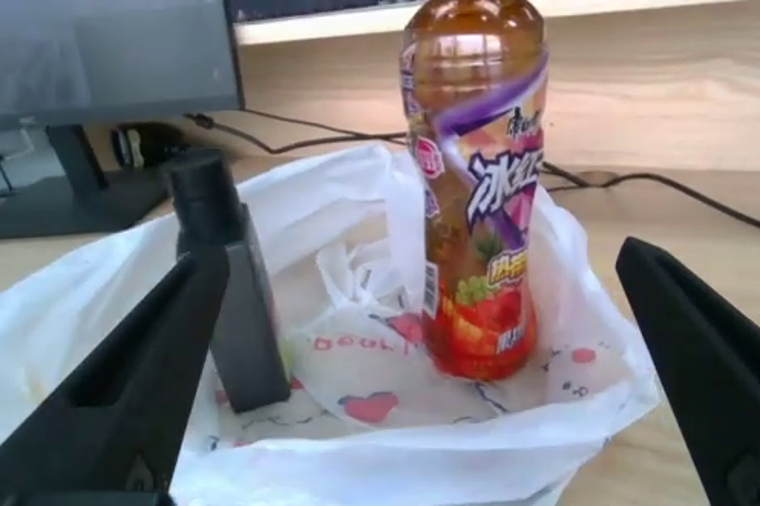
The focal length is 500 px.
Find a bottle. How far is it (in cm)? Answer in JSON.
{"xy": [210, 209], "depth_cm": 23.8}
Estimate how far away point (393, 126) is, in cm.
62.0
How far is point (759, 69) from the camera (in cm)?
45.6
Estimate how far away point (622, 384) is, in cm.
22.2
